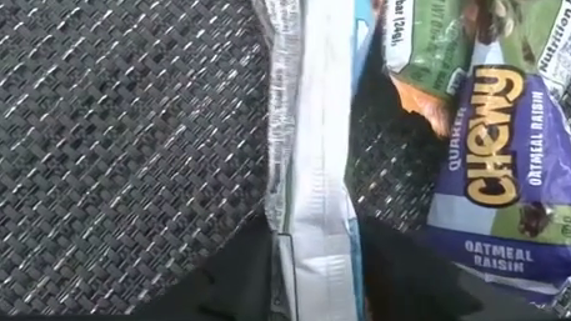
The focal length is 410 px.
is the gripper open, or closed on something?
closed on something
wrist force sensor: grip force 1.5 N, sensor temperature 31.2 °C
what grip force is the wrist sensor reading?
1.5 N
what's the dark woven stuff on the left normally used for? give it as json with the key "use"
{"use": "covering a surface"}
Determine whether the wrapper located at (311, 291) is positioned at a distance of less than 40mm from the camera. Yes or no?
No.
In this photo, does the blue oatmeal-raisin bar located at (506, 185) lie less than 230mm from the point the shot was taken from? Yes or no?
Yes.
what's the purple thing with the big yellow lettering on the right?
it's a quaker chewy oatmeal raisin granola bar in its wrapper.
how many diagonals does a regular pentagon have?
a regular pentagon has five diagonals.
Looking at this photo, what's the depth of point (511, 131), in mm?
99
